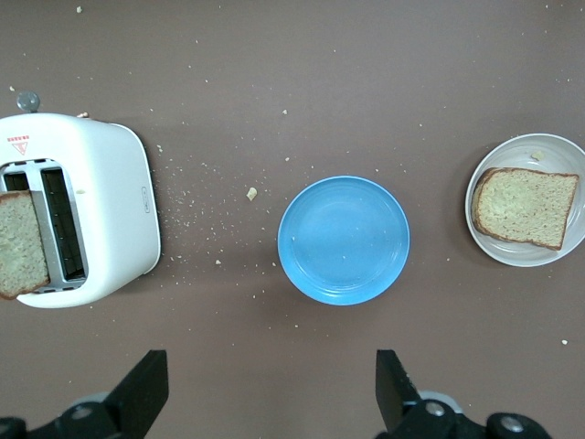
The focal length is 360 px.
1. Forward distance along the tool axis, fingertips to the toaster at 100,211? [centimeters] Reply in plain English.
That'd be 23.6cm.
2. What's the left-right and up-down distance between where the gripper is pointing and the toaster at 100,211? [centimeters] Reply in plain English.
I'd say 21.0cm left and 5.5cm up.
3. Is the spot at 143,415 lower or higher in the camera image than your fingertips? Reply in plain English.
In the camera image, the spot at 143,415 appears lower than the fingertips.
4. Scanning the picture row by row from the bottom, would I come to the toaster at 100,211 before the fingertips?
No.
